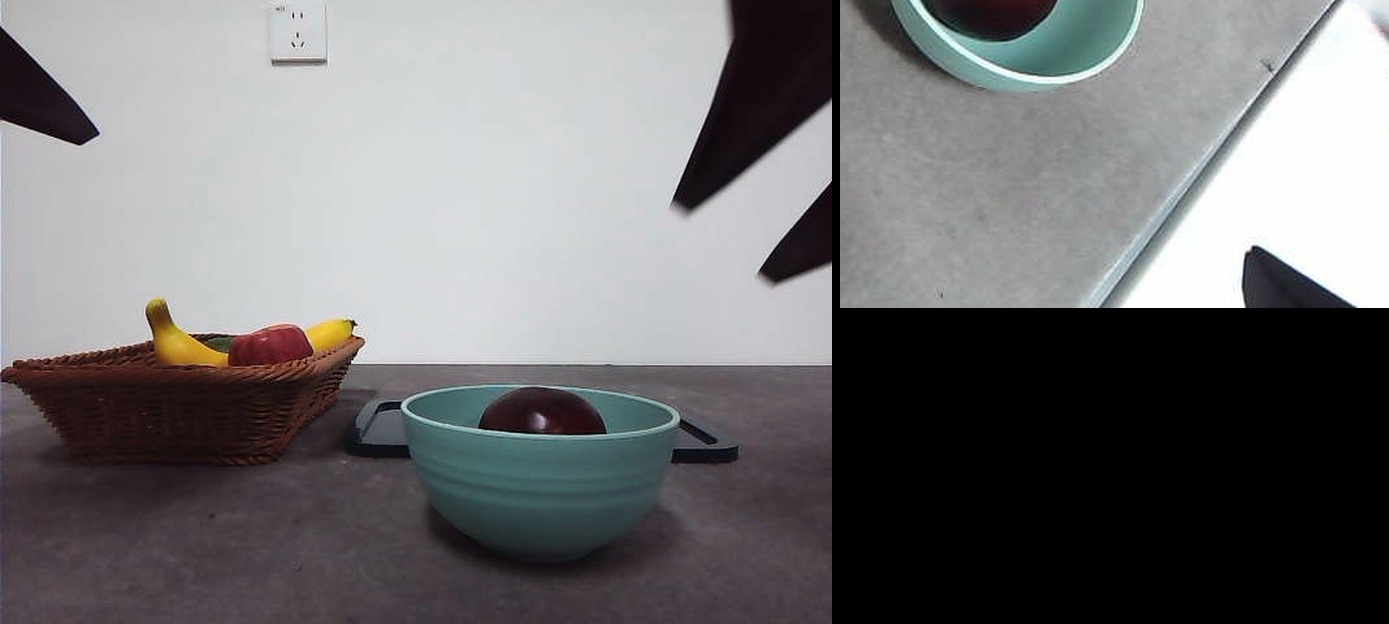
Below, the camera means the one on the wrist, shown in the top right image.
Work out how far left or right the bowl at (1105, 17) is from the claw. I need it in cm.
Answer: 3.1 cm to the right
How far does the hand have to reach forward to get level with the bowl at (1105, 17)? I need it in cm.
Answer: About 22.5 cm
